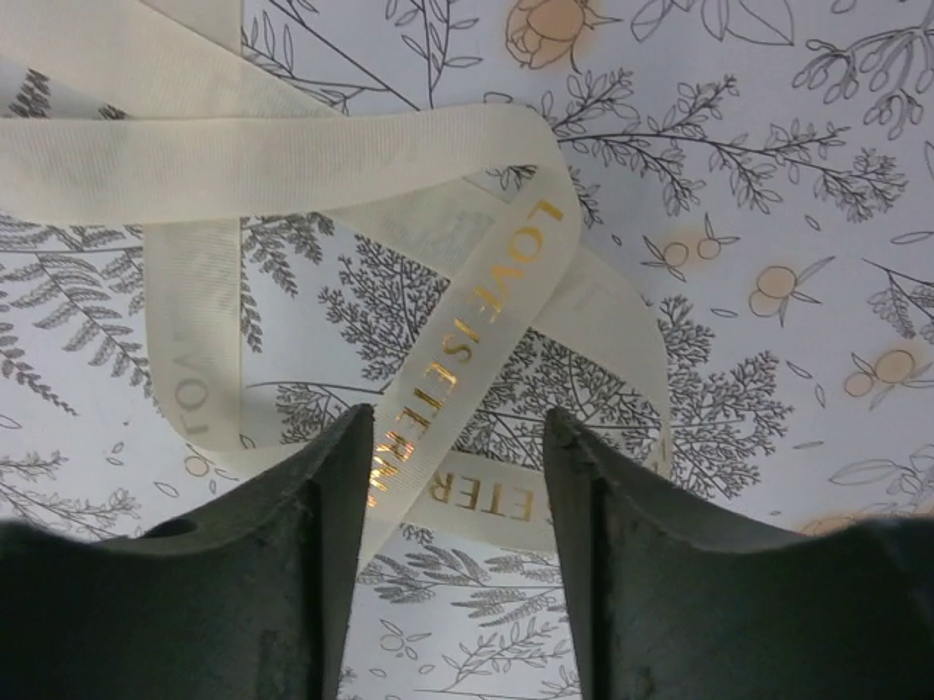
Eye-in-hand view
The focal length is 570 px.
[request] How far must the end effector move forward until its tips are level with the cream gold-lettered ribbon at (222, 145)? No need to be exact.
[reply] Close to 5 centimetres.
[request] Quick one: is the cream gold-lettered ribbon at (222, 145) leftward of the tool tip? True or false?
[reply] true
